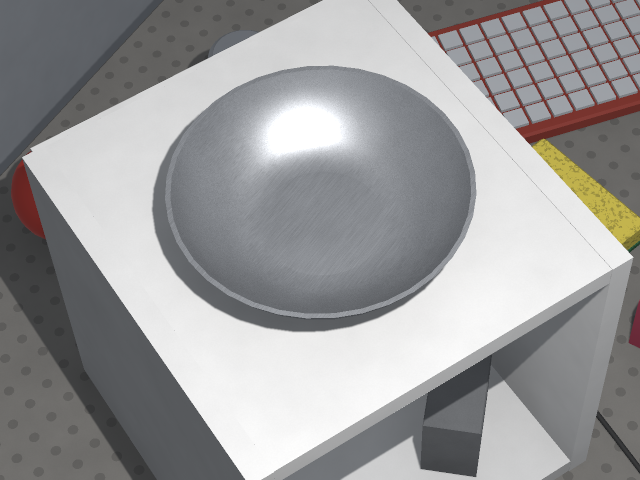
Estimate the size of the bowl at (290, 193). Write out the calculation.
True span ≈ 17.6 cm
Edge pixels: (165, 193), (475, 193)
Span in pixels = 475 − 165 = 310 px
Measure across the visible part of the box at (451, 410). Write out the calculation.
True span ≈ 4.0 cm
Edge pixels: (425, 407), (484, 415)
Span in pixels = √((484 − 425)² + (415 − 407)²) = 60 px
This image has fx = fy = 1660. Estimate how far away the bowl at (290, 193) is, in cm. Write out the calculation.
Depth = focal length × true span ÷ span in pixels = 1660 × 17.6 ÷ 310 = 94.2 cm
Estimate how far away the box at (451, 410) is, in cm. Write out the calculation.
Depth = focal length × true span ÷ span in pixels = 1660 × 4.0 ÷ 60 = 110.7 cm
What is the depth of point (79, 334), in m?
1.168
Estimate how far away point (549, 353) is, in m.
1.103
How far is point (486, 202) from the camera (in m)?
0.988
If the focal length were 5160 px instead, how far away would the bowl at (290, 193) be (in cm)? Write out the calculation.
Depth = focal length × true span ÷ span in pixels = 5160 × 17.6 ÷ 310 = 293.0 cm
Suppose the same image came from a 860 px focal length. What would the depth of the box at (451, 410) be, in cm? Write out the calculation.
Depth = focal length × true span ÷ span in pixels = 860 × 4.0 ÷ 60 = 57.3 cm
